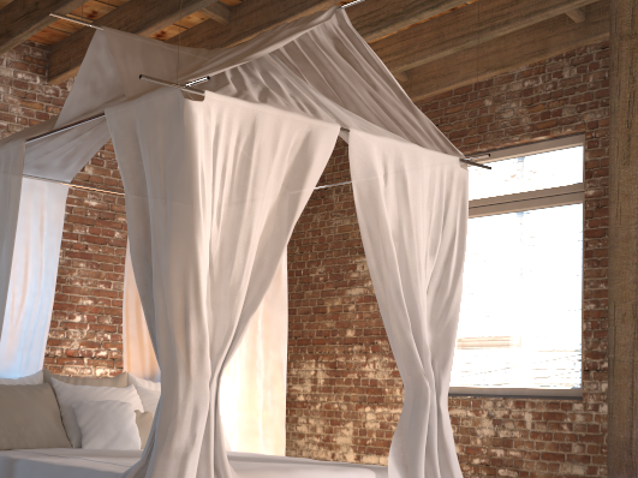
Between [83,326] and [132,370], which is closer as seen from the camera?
[132,370]

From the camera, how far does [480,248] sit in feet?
25.6

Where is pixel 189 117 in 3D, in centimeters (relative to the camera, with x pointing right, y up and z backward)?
(-54, 50, -437)

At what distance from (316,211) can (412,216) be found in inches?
154

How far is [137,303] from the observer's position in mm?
6748

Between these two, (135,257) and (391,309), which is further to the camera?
(391,309)

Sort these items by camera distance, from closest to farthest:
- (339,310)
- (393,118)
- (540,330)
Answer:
(393,118) → (540,330) → (339,310)

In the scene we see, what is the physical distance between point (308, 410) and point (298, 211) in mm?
4423

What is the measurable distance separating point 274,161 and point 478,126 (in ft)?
11.5

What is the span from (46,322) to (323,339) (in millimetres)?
3011

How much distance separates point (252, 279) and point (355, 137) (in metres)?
0.88

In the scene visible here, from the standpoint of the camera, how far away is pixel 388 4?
6.94m

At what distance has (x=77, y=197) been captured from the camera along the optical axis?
26.1 ft

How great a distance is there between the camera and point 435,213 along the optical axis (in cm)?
540

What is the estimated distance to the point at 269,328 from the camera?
666 centimetres

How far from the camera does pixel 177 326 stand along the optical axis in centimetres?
432

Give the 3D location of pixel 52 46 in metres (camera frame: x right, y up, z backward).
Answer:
(-1.99, 1.43, -7.90)

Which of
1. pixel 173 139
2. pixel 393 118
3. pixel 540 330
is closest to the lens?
pixel 173 139

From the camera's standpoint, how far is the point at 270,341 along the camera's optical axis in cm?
663

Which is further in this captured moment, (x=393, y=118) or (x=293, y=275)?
(x=293, y=275)

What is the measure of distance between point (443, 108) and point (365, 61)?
297 centimetres

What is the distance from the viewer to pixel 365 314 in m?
8.49

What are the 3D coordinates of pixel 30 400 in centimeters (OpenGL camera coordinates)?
(-162, -91, -589)
